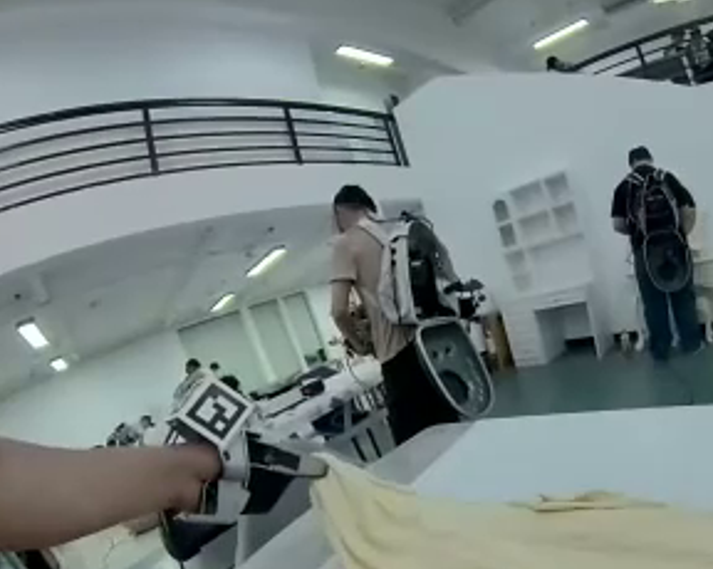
- what depth is the point at (x=687, y=260) at
[m] Number only.
= 2.18
- What's the camera depth reading for the point at (x=488, y=137)? [m] Number only.
= 4.20
- Which has the larger distance to the camera, the point at (x=355, y=560) or the point at (x=488, y=174)?
= point at (x=488, y=174)
- The point at (x=486, y=439) — depth? [m] Number only.
= 0.68
